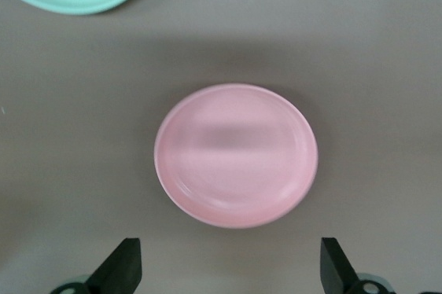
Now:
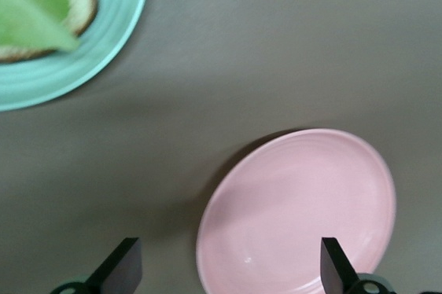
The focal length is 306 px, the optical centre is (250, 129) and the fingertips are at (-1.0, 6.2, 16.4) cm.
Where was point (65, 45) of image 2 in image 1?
out of view
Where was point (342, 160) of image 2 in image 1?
[285, 123]
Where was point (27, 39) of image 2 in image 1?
out of view
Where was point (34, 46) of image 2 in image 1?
out of view
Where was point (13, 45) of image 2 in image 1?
out of view
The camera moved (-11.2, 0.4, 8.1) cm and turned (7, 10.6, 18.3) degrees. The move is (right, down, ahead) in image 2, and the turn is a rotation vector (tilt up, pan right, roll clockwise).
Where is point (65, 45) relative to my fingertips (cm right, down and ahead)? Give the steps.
Same point in image 1: out of view, so can't triangulate
Depth: about 15.8 cm
Right of the camera: about -9.7 cm
Down from the camera: about -4.4 cm
From the fingertips = (right, down, depth) - fingertips = (-9.7, -4.4, 15.8) - (-1.0, 6.2, 16.4) = (-8.7, -10.6, -0.6) cm
Between the fingers? no
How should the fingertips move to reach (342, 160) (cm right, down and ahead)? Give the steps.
Same point in image 1: (285, 123)
Lens distortion: small
Corrected for the turn = (285, 123) rotated by (-7, -10.6, -18.3) degrees = (231, 158)
Parallax in x = 231 - 342 = -111 px
Pixels from centre = 231 - 250 = -19 px
Depth = (focal length * move right - pixels from centre * move ahead) / parallax = (306 * (-11.2) - (-19) * 8.1) / (-111) = (-3427.2 - (-153.9)) / (-111) = -3273.3 / (-111) = 29.5 cm
Right of the camera = (x - centre x) * depth / focal length = (342 - 250) * 29.5 / 306 = 8.9 cm
Down from the camera = (y - centre y) * depth / focal length = (160 - 129) * 29.5 / 306 = 3.0 cm
From the fingertips = (right, down, depth) - fingertips = (8.9, 3.0, 29.5) - (-1.0, 6.2, 16.4) = (9.9, -3.2, 13.1) cm
Between the fingers? no
